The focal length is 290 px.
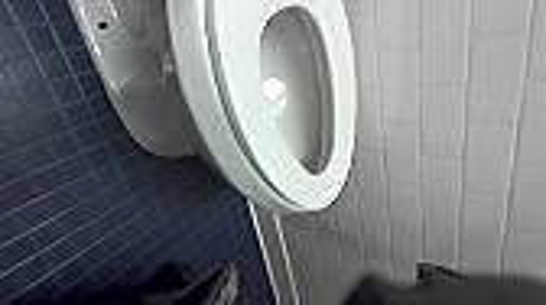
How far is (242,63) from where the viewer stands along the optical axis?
0.383 metres

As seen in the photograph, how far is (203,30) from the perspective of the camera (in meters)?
0.355

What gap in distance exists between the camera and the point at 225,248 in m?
1.016

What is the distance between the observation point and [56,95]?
602 mm

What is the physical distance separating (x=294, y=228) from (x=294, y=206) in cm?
54.8

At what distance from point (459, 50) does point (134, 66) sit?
0.680m

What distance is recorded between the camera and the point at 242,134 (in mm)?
390

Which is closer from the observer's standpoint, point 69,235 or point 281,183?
point 281,183

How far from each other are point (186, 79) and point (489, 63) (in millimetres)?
506

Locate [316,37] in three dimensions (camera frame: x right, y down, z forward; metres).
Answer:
(0.085, -0.220, 0.519)

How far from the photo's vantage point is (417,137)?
2.070ft

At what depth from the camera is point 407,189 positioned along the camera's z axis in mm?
699

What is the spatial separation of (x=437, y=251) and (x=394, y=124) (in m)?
0.344

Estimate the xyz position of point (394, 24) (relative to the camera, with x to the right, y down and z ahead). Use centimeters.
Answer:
(24.4, -26.5, 56.4)

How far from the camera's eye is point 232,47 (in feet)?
1.222

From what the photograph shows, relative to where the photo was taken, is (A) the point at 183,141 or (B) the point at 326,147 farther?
(A) the point at 183,141

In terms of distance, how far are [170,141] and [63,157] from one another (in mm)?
222

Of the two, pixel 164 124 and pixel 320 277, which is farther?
pixel 320 277

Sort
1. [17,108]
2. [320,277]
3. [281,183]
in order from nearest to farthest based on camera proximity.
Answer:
1. [281,183]
2. [17,108]
3. [320,277]

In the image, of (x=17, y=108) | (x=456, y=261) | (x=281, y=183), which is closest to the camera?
(x=281, y=183)

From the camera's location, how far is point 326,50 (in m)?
0.527

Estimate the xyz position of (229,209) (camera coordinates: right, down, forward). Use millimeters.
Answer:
(-140, 169, 1013)

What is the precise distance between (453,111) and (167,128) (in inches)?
23.70
